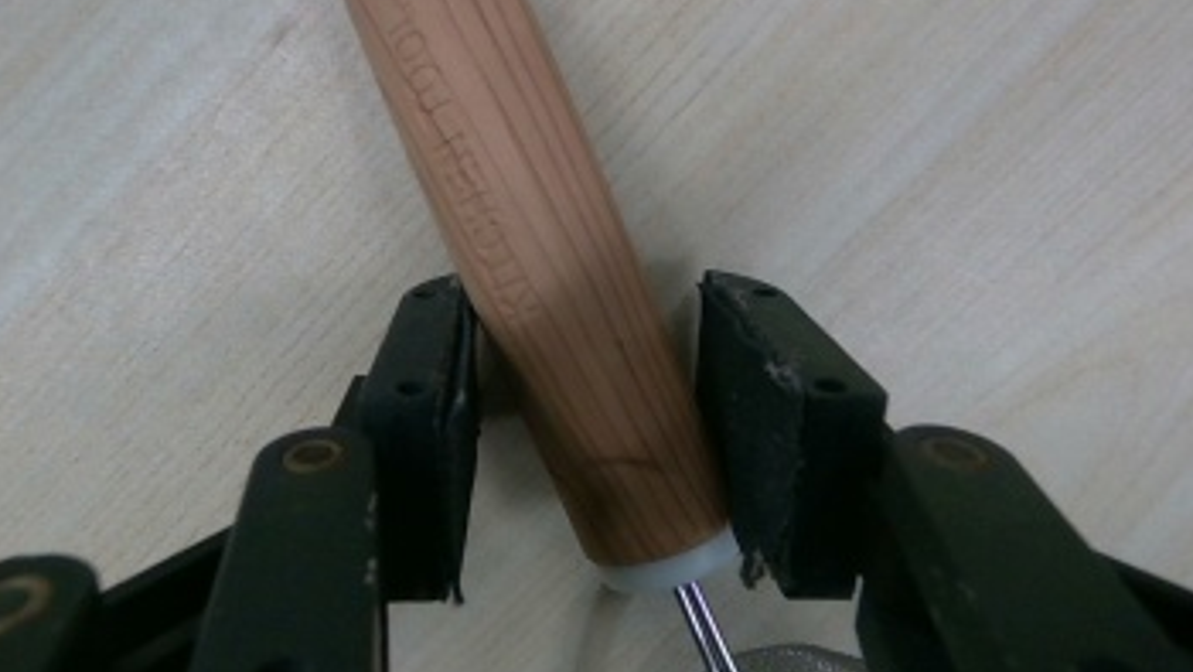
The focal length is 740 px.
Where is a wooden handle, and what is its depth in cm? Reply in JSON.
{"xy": [516, 185], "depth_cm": 8.5}
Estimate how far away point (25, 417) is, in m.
0.111
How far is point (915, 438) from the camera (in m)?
0.068
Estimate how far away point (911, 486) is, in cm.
6.3
